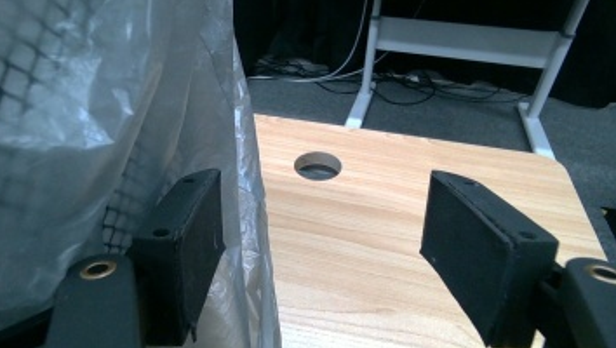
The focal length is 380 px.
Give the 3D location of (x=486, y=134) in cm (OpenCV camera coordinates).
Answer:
(74.9, -16.6, 162.4)

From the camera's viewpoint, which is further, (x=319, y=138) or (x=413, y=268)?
(x=319, y=138)

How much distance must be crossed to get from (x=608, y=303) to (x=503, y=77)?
213.9cm

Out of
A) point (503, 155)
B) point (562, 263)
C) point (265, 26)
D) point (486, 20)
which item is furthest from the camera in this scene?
point (265, 26)

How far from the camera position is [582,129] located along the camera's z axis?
1.679m

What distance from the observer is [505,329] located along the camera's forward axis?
0.075 m

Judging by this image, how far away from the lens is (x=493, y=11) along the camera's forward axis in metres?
1.674

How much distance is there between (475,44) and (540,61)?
0.858 feet

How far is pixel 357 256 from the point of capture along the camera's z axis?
30.5 cm

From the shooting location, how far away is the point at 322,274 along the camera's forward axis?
0.291 m

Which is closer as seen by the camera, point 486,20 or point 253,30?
point 486,20

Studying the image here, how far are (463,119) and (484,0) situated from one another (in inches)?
20.24

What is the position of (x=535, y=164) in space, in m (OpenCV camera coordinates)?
(0.238, -0.010, 0.408)

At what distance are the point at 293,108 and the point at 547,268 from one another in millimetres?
1757

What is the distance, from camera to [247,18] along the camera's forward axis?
75.31 inches

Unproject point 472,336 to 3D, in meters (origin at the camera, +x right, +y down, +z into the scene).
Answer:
(0.109, 0.108, 0.256)

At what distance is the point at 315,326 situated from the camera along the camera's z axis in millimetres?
258

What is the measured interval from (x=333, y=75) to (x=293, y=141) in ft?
5.545

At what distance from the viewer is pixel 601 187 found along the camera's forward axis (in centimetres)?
137.9

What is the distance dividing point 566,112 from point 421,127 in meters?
0.716

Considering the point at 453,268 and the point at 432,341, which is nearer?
the point at 453,268

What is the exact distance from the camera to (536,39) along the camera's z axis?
155.2 cm

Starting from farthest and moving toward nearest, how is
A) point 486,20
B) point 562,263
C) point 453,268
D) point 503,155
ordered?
point 486,20, point 503,155, point 562,263, point 453,268
